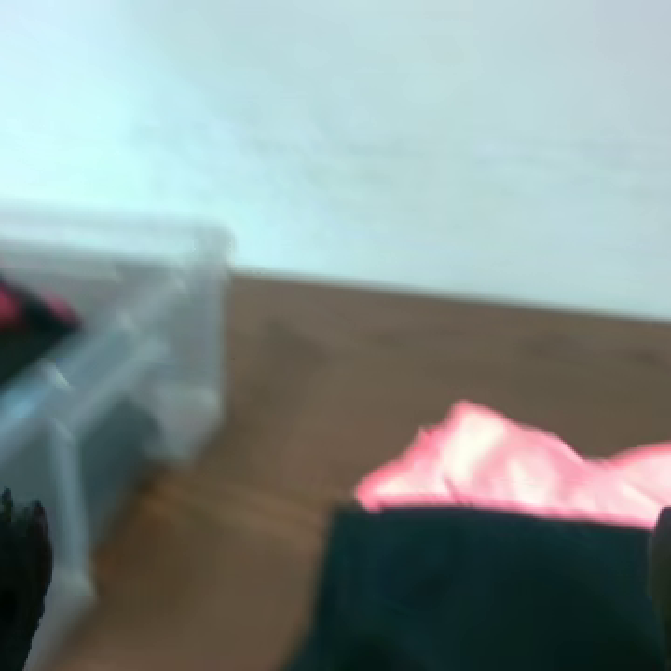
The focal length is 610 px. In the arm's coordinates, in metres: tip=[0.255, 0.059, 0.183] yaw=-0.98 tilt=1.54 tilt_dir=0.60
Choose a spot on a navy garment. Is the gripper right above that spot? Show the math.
Navy garment: pixel (504, 597)
Spot straight below the gripper: below the picture
Gap right in the picture ~ 0.054 m
Gap up in the picture ~ 0.106 m
Picture right, in the arm's axes = (cos(yaw), sin(yaw)) = (cos(-0.98), sin(-0.98)) = (0.557, -0.830)
Picture up, in the arm's axes = (-sin(yaw), cos(yaw)) = (0.830, 0.557)
Move = gap right * picture right + gap up * picture up = 0.054 * (0.557, -0.830) + 0.106 * (0.830, 0.557) = (0.118, 0.014) m
Goal = tip + move = (0.255, 0.059) + (0.118, 0.014) = (0.373, 0.073) m
Distance to move = sqrt(0.118**2 + 0.014**2) = 0.119 m
Lined up (within 0.02 m)? 0.119 >= 0.02, so no
